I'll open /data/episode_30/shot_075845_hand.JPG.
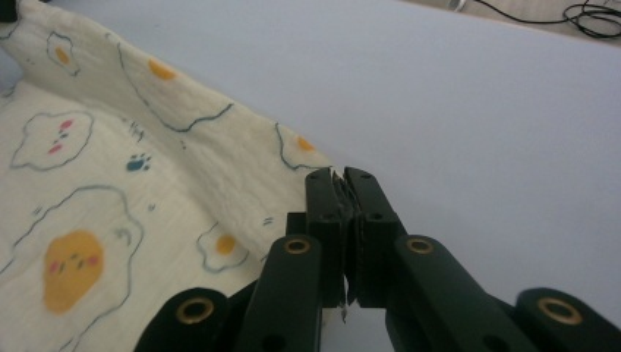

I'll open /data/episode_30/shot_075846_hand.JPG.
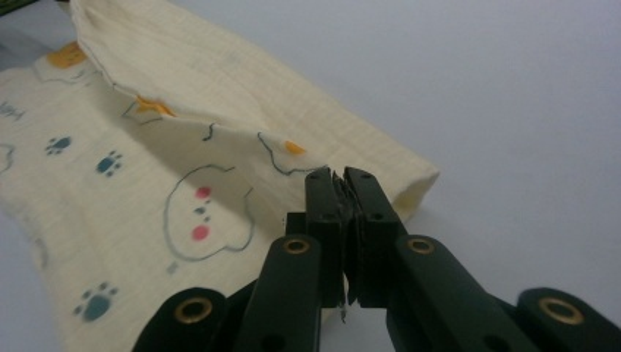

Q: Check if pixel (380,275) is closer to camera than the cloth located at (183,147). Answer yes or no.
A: yes
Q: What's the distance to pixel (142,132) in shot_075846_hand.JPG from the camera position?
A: Pixel (142,132) in shot_075846_hand.JPG sits about 20 cm away.
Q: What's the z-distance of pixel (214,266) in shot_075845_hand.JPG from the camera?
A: Somewhere near 14 cm.
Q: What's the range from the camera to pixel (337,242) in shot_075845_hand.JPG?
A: Roughly 8 cm from the viewpoint.
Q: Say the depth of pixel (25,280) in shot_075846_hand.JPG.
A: The camera is 15 cm from pixel (25,280) in shot_075846_hand.JPG.
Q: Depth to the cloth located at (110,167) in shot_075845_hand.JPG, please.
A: Close to 19 cm.
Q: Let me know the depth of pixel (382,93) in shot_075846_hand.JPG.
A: The depth is 21 cm.
